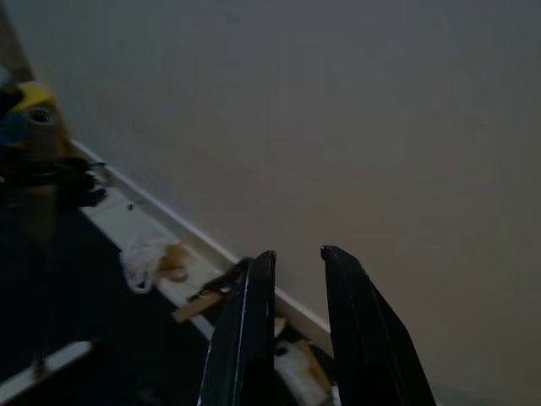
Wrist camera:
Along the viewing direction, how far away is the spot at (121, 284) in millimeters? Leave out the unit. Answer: 887
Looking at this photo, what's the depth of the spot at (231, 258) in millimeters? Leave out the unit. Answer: 865
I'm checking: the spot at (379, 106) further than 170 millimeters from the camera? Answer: Yes
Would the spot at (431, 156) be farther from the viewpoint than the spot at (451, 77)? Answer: Yes
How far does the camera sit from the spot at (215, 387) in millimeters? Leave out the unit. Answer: 65
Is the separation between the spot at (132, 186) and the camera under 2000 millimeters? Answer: Yes
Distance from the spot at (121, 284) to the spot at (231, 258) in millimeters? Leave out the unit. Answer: 296
